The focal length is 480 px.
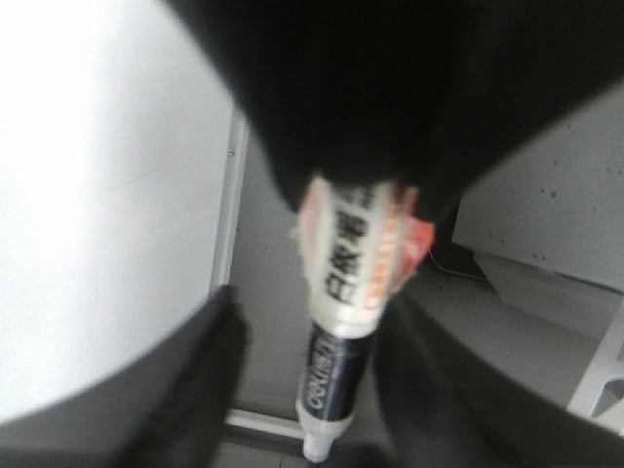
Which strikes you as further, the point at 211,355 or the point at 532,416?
the point at 211,355

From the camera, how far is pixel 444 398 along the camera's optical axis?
3.20 inches

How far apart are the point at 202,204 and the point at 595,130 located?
45.0 centimetres

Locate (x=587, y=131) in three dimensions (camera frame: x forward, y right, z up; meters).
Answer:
(0.550, 0.313, 0.093)

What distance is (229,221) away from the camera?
359 millimetres

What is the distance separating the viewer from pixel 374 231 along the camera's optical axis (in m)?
0.079

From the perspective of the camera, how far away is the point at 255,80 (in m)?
0.056

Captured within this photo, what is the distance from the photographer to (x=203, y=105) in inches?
12.51

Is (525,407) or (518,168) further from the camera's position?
(518,168)

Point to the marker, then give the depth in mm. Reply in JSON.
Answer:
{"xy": [336, 323], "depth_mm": 92}

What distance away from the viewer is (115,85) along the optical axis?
0.875 ft

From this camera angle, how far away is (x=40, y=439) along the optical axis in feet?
0.198

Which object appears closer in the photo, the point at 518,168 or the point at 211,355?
the point at 211,355

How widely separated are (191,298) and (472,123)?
0.325m

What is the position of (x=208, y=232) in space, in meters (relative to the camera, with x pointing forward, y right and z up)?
(0.348, -0.076, -0.015)

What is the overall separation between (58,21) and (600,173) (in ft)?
1.709

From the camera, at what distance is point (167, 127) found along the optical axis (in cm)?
29.9

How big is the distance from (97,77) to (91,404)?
9.00 inches
